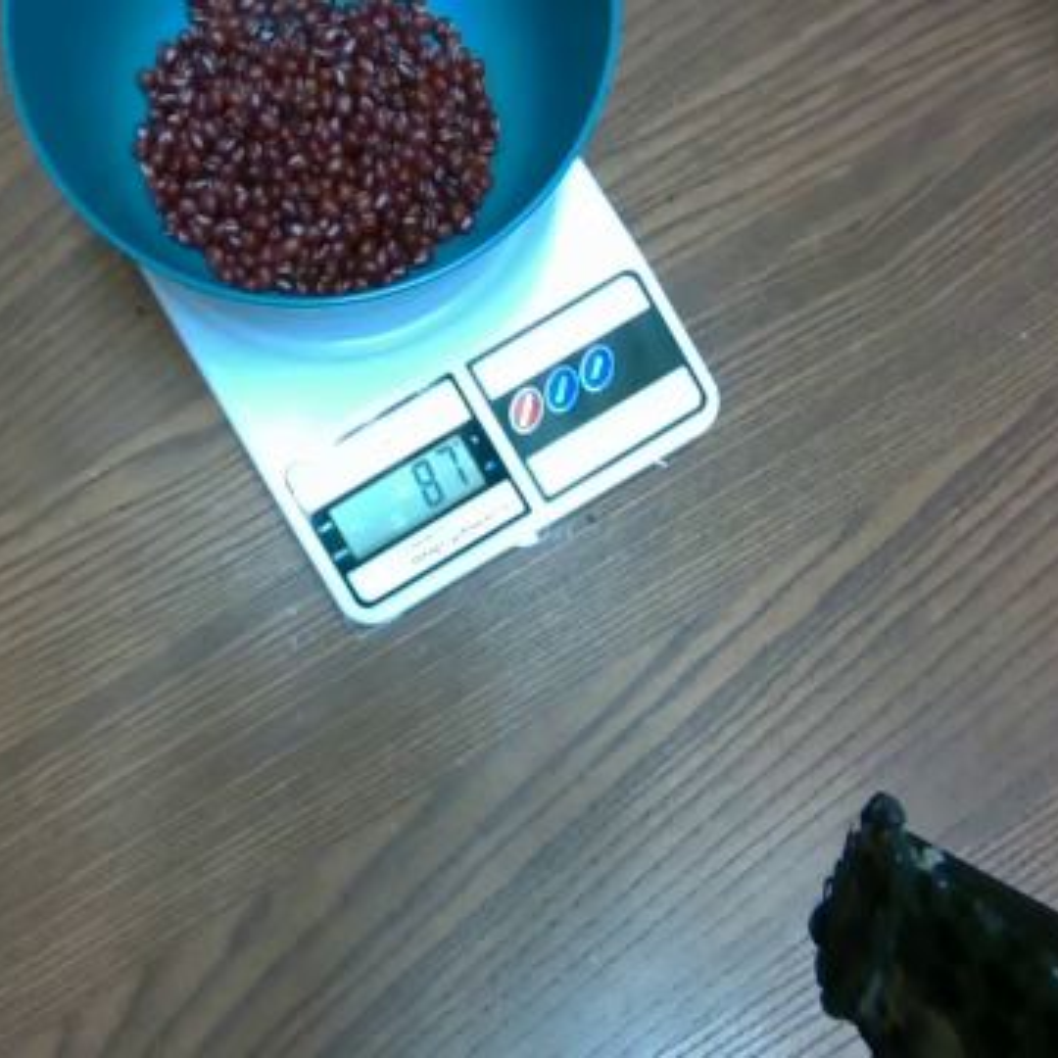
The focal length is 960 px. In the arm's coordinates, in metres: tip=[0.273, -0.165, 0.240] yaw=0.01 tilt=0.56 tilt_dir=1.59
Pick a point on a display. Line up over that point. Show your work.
Display: at (433, 480)
Spot straight below the gripper: (394, 698)
Offset right in the picture ≈ 0.013 m
Offset up in the picture ≈ 0.076 m
Picture right, in the arm's axes = (cos(yaw), sin(yaw)) = (cos(0.01), sin(0.01)) = (1.000, 0.010)
Picture up, in the arm's axes = (-sin(yaw), cos(yaw)) = (-0.010, 1.000)
Move = offset right · picture right + offset up · picture up = 0.013 · (1.000, 0.010) + 0.076 · (-0.010, 1.000) = (0.012, 0.076) m
New position = tip + move = (0.273, -0.165) + (0.012, 0.076) = (0.285, -0.089) m
Distance to move = √(0.012² + 0.076²) = 0.077 m
Already lined up (within 0.02 m)? 0.077 ≥ 0.02, so no
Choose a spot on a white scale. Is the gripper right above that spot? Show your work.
White scale: at (454, 407)
Spot straight below the gripper: (394, 698)
Offset right in the picture ≈ 0.019 m
Offset up in the picture ≈ 0.102 m
Picture right, in the arm's axes = (cos(yaw), sin(yaw)) = (cos(0.01), sin(0.01)) = (1.000, 0.010)
Picture up, in the arm's axes = (-sin(yaw), cos(yaw)) = (-0.010, 1.000)
Move = offset right · picture right + offset up · picture up = 0.019 · (1.000, 0.010) + 0.102 · (-0.010, 1.000) = (0.018, 0.102) m
New position = tip + move = (0.273, -0.165) + (0.018, 0.102) = (0.291, -0.063) m
Distance to move = √(0.018² + 0.102²) = 0.104 m
Lined up (within 0.02 m)? 0.104 ≥ 0.02, so no
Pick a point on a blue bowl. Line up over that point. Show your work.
Blue bowl: at (80, 42)
Spot straight below the gripper: (394, 698)
Offset right in the picture ≈ -0.097 m
Offset up in the picture ≈ 0.201 m
Picture right, in the arm's axes = (cos(yaw), sin(yaw)) = (cos(0.01), sin(0.01)) = (1.000, 0.010)
Picture up, in the arm's axes = (-sin(yaw), cos(yaw)) = (-0.010, 1.000)
Move = offset right · picture right + offset up · picture up = -0.097 · (1.000, 0.010) + 0.201 · (-0.010, 1.000) = (-0.099, 0.200) m
New position = tip + move = (0.273, -0.165) + (-0.099, 0.200) = (0.174, 0.035) m
Distance to move = √((-0.099)² + 0.200²) = 0.223 m
Already lined up (within 0.02 m)? 0.223 ≥ 0.02, so no
